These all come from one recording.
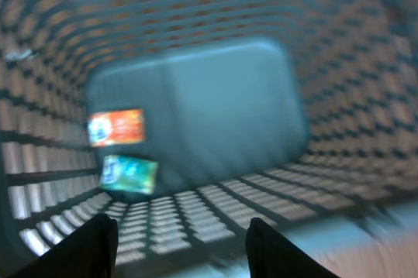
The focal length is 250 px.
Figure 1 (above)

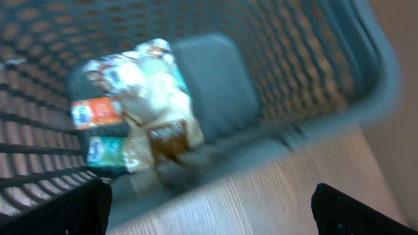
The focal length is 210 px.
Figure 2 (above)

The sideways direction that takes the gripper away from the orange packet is right.
